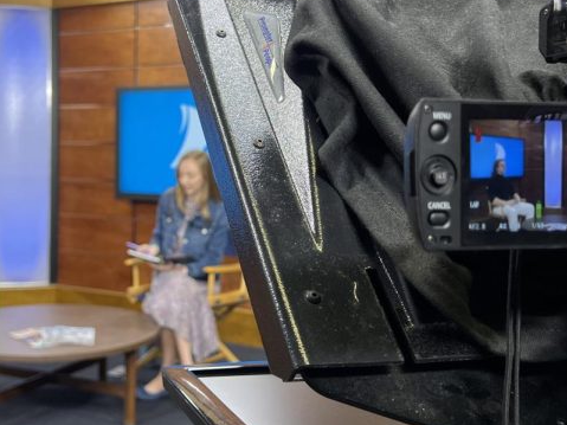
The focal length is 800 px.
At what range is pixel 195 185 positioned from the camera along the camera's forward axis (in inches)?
176

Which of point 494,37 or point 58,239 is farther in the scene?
point 58,239

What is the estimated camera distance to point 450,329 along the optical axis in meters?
0.77

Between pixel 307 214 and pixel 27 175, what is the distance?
19.1 ft

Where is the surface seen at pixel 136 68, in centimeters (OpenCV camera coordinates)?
(-112, -110, 599)

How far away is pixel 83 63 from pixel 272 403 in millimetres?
5659

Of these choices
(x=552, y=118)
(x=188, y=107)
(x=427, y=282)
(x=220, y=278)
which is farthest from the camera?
(x=188, y=107)

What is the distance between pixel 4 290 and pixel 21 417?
2.49 meters

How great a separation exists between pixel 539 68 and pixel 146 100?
519cm

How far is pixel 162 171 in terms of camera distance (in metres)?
5.86

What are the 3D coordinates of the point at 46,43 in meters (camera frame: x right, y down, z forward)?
(-1.90, -1.36, 6.24)

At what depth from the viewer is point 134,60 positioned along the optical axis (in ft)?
19.7

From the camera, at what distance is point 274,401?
94cm

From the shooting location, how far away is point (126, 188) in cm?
600

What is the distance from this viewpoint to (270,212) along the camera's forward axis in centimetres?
78

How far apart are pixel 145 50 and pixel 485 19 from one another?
17.4ft

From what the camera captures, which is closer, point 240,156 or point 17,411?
point 240,156

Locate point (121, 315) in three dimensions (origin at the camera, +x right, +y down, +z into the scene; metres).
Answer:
(-0.87, 0.56, 4.26)

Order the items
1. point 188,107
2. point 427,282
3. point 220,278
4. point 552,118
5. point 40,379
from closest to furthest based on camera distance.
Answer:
1. point 552,118
2. point 427,282
3. point 40,379
4. point 220,278
5. point 188,107

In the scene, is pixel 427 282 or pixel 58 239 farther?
pixel 58 239

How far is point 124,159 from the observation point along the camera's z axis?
5.99m

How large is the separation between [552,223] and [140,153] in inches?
215

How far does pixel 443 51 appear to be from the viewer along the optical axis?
846 mm
